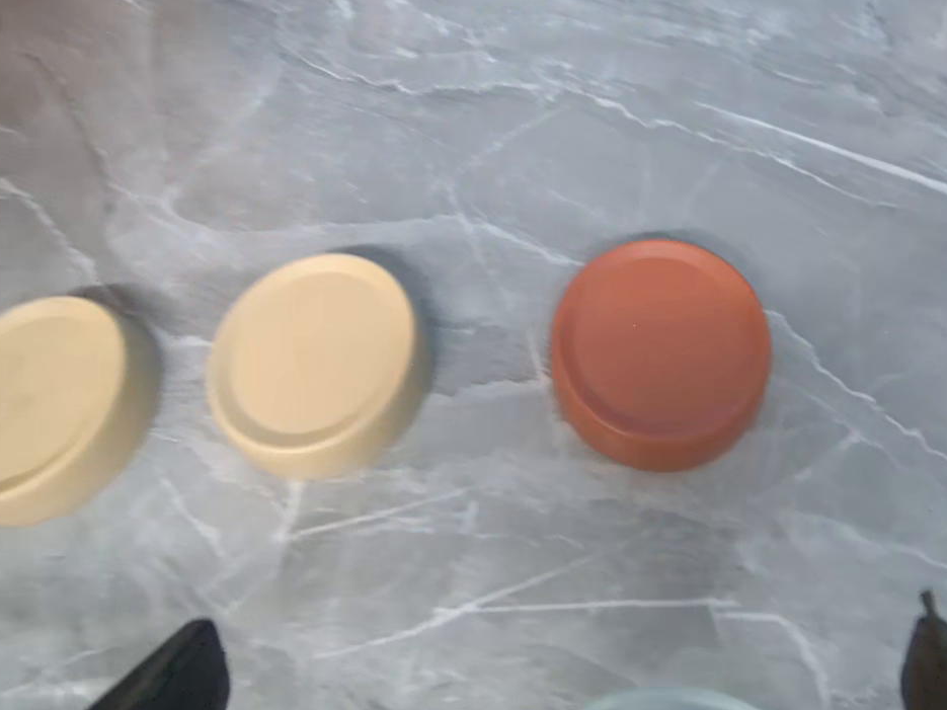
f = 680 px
For the reddish-brown round lid near 661,346, the width is 3 inches.
To fit around the smooth beige round lid near 317,364, the fingers should spread 3 inches.
From the look of it, the smooth beige round lid near 317,364 is 10 inches from the camera.
